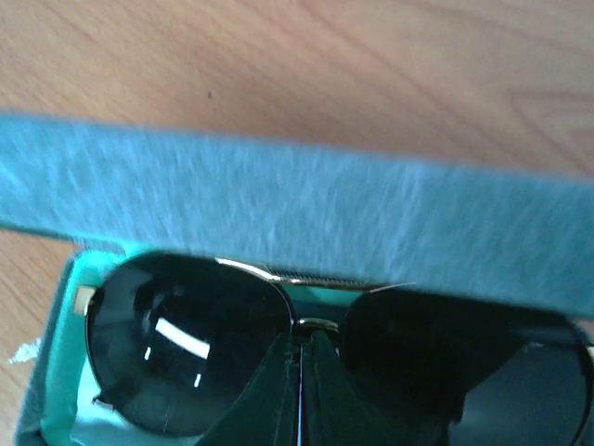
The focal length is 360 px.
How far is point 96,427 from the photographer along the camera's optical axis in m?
0.115

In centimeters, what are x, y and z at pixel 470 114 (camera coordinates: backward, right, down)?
(-13.4, 6.4, -3.9)

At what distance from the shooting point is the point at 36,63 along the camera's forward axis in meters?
0.155

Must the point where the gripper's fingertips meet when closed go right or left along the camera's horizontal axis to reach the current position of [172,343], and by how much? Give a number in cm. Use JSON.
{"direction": "left", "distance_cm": 3.7}

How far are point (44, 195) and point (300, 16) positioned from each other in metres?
0.133

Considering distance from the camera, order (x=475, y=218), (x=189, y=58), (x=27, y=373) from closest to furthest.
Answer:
(x=475, y=218), (x=27, y=373), (x=189, y=58)

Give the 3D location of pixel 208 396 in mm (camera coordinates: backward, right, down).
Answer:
(-103, -25, 50)

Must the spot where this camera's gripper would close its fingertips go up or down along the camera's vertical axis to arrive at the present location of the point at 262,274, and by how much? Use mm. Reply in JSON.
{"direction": "up", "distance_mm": 17}

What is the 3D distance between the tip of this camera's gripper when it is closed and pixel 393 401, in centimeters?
3.2

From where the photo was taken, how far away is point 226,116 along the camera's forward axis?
0.465 feet

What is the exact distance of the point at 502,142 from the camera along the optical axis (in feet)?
0.428

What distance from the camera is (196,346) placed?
0.340ft

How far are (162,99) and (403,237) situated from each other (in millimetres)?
131

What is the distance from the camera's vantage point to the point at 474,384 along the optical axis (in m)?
0.100

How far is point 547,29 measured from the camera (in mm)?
138

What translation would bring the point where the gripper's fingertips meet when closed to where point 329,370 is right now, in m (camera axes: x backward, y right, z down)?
(0.026, 0.005, -0.004)

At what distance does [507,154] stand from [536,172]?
12mm

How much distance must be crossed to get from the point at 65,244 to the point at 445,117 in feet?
0.494

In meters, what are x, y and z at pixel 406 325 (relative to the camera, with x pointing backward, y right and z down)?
(-0.102, 0.031, 0.030)

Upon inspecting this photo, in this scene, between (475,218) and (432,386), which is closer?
(475,218)

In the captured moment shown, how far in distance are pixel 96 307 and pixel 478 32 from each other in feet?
0.548

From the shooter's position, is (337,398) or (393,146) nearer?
(337,398)

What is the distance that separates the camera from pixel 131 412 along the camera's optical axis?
0.350 ft

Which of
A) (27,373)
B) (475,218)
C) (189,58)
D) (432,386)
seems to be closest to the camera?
(475,218)

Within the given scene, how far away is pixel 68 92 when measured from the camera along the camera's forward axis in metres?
0.150

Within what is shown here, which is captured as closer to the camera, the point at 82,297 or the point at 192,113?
the point at 82,297

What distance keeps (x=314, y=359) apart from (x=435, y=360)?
0.044 metres
